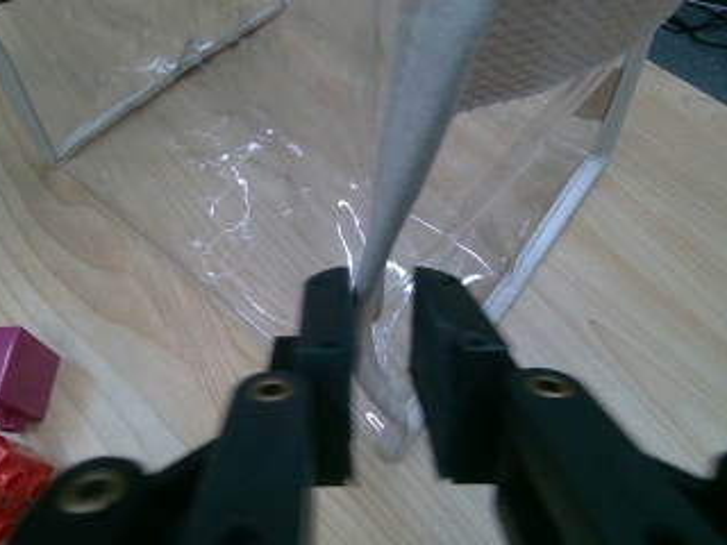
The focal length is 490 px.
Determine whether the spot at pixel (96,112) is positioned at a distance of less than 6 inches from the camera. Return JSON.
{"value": false}
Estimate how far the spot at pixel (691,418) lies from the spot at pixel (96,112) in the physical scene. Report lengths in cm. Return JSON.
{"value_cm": 34.2}
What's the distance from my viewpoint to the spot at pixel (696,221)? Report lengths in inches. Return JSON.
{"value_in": 10.2}
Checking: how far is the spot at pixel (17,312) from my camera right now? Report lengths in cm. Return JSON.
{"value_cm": 21.7}
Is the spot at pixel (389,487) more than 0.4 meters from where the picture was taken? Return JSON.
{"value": false}
